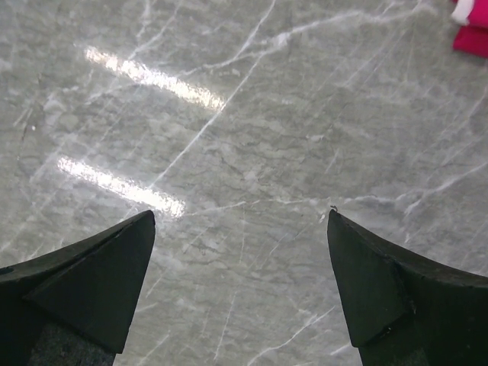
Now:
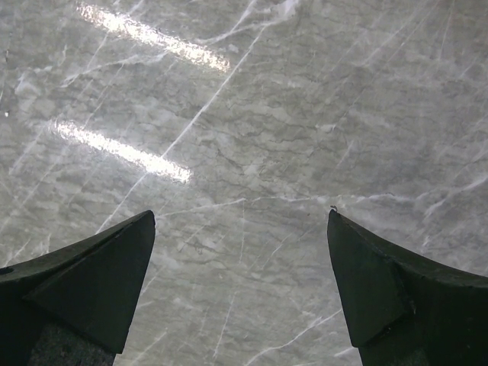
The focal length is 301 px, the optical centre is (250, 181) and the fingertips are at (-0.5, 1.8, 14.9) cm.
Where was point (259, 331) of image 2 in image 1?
[258, 331]
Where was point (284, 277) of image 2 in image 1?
[281, 275]
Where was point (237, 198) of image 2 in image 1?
[238, 201]
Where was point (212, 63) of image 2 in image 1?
[217, 84]
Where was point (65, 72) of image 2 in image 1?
[89, 91]
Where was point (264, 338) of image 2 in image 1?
[263, 338]
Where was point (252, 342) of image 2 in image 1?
[251, 343]
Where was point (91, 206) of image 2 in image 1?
[104, 211]
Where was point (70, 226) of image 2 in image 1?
[82, 230]
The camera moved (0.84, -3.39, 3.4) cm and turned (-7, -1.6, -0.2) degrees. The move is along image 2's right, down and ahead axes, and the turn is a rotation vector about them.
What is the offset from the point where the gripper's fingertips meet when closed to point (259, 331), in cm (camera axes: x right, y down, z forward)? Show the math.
In image 1: (258, 331)
Lens distortion: small
With the camera's turn undone = (258, 331) rotated by (7, 1.6, 0.2) degrees = (265, 288)
Shift in y = 288 − 331 = -43 px
Pixels from centre = 288 − 181 = 107 px
Depth = (focal length × move down − pixels from centre × move ahead) / shift = (301 × (-3.39) − 107 × 3.4) / (-43) = (-1020.39 − 363.8) / (-43) = -1384.19 / (-43) = 32.2 cm
Right of the camera = (x − centre x) × depth / focal length = (259 − 250) × 32.2 / 301 = 1.0 cm
Down from the camera = (y − centre y) × depth / focal length = (331 − 181) × 32.2 / 301 = 16.0 cm
Offset = (right, down, depth) − fingertips = (1.0, 16.0, 32.2) − (-0.5, 1.8, 14.9) = (1.5, 14.2, 17.3) cm
Between the fingers? no
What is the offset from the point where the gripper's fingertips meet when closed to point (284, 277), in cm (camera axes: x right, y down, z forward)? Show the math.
In image 1: (281, 275)
Lens distortion: small
With the camera's turn undone = (281, 275) rotated by (7, 1.6, 0.2) degrees = (288, 236)
Shift in y = 236 − 277 = -41 px
Pixels from centre = 236 − 181 = 55 px
Depth = (focal length × move down − pixels from centre × move ahead) / shift = (301 × (-3.39) − 55 × 3.4) / (-41) = (-1020.39 − 187) / (-41) = -1207.39 / (-41) = 29.4 cm
Right of the camera = (x − centre x) × depth / focal length = (284 − 250) × 29.4 / 301 = 3.3 cm
Down from the camera = (y − centre y) × depth / focal length = (277 − 181) × 29.4 / 301 = 9.4 cm
Offset = (right, down, depth) − fingertips = (3.3, 9.4, 29.4) − (-0.5, 1.8, 14.9) = (3.8, 7.6, 14.5) cm
Between the fingers? no
